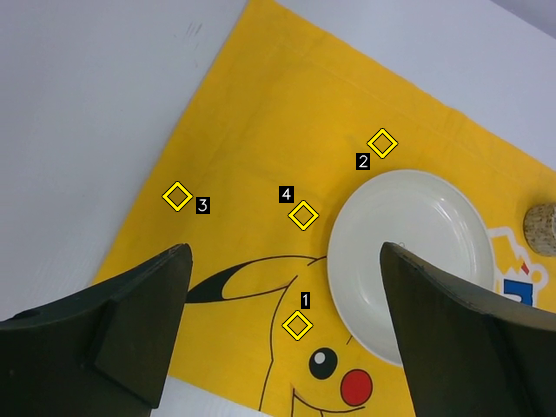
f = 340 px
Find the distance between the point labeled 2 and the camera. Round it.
about 38 cm
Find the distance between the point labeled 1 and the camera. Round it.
about 32 cm
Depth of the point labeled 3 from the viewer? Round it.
about 31 cm
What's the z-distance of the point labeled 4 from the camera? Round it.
about 34 cm
